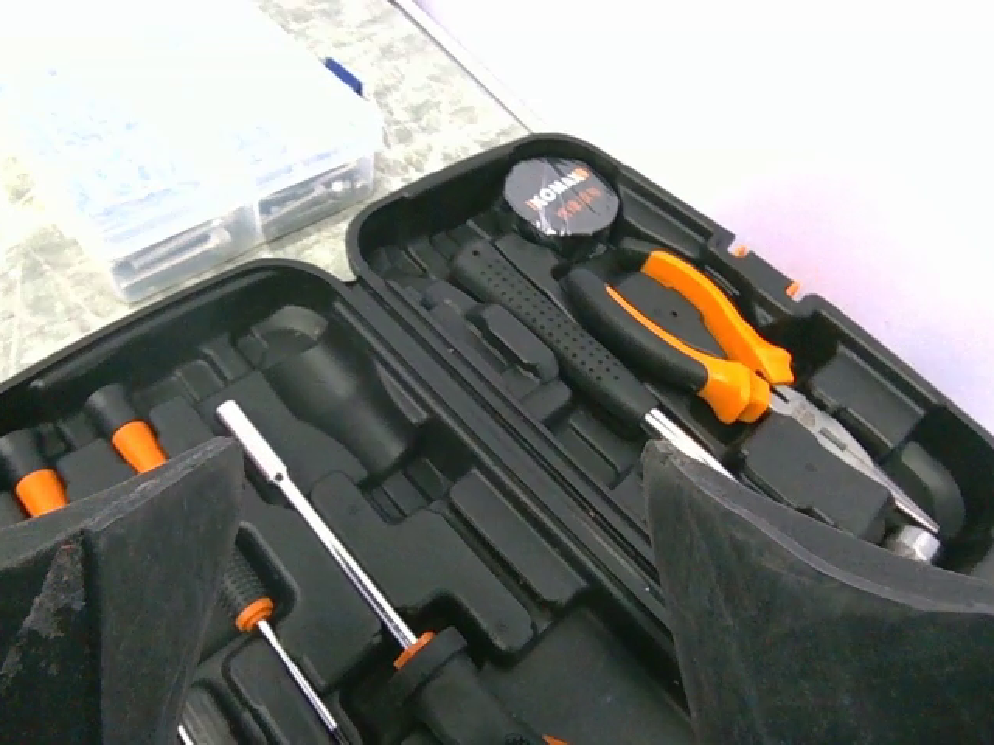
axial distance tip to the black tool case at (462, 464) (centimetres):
4.2
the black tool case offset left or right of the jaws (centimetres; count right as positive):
+0.4
